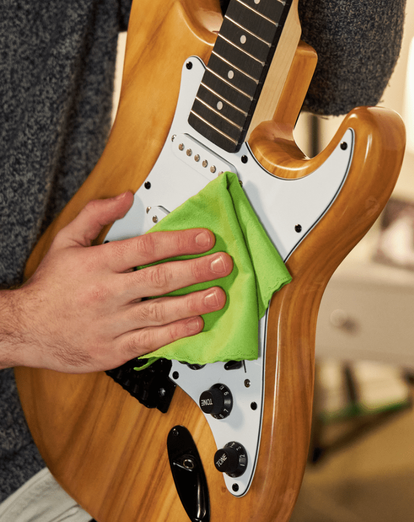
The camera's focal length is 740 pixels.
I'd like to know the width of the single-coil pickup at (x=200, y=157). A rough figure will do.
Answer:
0.02 meters
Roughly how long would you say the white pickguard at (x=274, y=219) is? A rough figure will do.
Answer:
0.31 meters
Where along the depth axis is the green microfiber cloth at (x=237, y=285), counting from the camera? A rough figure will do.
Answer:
0.50 meters
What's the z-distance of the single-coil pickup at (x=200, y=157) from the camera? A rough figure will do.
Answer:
0.54 meters
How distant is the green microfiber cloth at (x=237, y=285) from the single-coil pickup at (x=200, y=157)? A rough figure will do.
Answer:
0.10 meters
